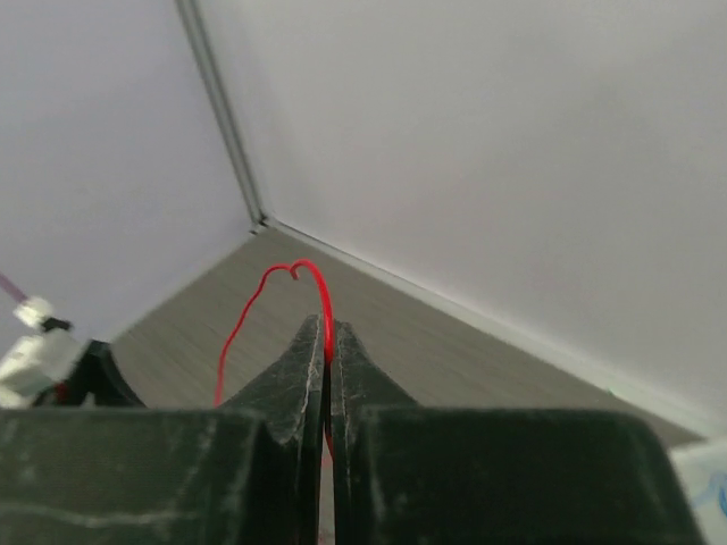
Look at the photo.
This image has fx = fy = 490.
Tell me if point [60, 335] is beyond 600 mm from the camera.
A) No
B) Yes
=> A) No
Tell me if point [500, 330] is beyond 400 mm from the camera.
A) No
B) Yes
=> B) Yes
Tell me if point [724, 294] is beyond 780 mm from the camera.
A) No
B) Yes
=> A) No
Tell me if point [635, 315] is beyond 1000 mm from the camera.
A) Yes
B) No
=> B) No
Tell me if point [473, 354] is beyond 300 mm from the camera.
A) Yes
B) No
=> A) Yes
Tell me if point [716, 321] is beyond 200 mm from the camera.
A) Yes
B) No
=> A) Yes
